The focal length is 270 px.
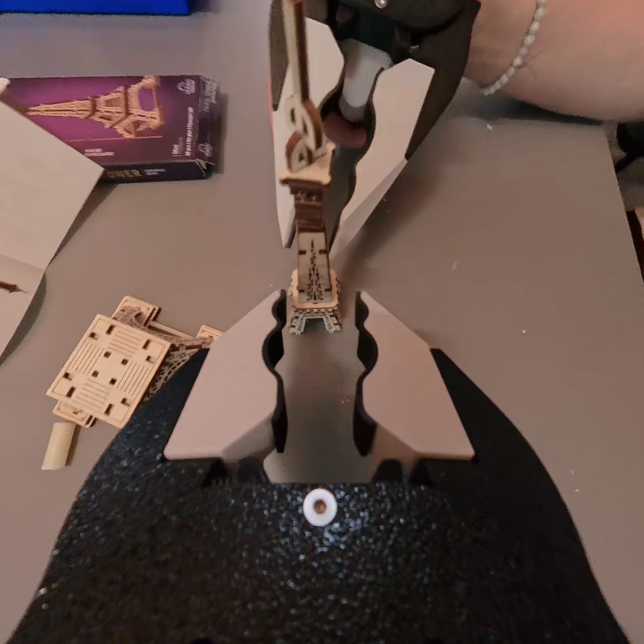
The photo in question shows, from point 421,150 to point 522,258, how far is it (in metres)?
0.12

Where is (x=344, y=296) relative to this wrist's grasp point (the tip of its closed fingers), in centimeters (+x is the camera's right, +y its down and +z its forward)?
(1.7, -0.4, 4.5)

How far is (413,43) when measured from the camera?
0.13 m

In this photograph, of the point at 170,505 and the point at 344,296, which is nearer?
the point at 170,505

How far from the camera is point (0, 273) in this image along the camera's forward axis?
175 millimetres

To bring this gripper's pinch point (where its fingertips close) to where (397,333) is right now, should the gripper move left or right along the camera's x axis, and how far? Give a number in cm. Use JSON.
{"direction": "right", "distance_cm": 2.9}

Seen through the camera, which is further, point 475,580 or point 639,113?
point 639,113

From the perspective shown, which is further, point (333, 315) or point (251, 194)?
point (251, 194)

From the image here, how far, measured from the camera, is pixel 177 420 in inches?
2.75

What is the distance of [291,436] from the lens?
6.72 inches

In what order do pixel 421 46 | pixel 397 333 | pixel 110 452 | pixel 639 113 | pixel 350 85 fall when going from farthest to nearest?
1. pixel 639 113
2. pixel 350 85
3. pixel 421 46
4. pixel 397 333
5. pixel 110 452

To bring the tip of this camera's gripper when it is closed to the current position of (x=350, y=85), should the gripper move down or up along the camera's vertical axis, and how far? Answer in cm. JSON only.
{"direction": "up", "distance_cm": 11.9}

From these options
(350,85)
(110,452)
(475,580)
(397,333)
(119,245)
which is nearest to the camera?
(475,580)

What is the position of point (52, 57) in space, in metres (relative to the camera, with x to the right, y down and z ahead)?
(-0.251, -0.246, 0.251)

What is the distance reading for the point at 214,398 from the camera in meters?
0.08

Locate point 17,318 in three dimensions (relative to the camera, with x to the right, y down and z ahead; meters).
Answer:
(-0.200, -0.002, 0.178)

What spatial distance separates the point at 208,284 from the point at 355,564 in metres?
0.19

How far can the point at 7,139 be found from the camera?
0.17m

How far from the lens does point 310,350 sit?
186 mm

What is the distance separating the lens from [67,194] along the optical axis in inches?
7.65

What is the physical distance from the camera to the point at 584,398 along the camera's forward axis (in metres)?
0.18

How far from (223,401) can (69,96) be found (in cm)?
30.3

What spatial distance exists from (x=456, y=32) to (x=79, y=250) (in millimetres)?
267

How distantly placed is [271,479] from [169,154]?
0.793 feet

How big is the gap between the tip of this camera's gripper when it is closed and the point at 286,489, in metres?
0.11

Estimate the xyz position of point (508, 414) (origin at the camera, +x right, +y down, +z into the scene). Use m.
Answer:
(0.123, 0.060, 0.177)

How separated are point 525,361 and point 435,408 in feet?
0.52
